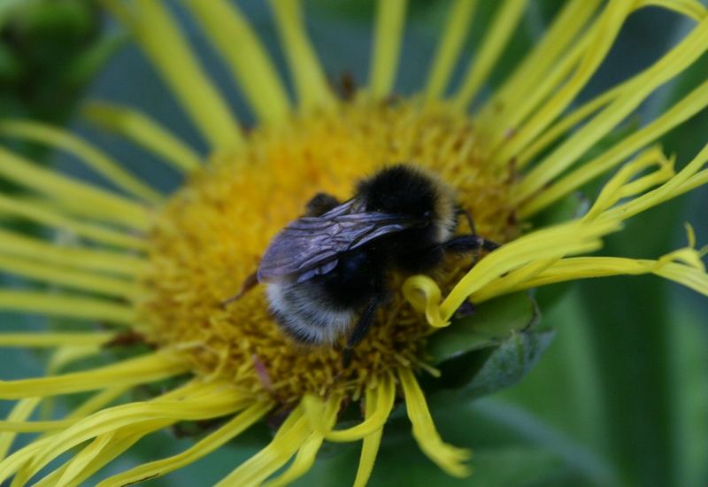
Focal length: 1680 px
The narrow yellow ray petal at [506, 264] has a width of 0.2 cm.
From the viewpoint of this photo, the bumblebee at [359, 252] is 13.0 cm away.
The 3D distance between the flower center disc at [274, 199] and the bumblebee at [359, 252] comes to 2.4 cm.
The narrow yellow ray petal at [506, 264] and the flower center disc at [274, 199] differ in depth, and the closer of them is the narrow yellow ray petal.
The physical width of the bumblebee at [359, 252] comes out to 1.0 cm.
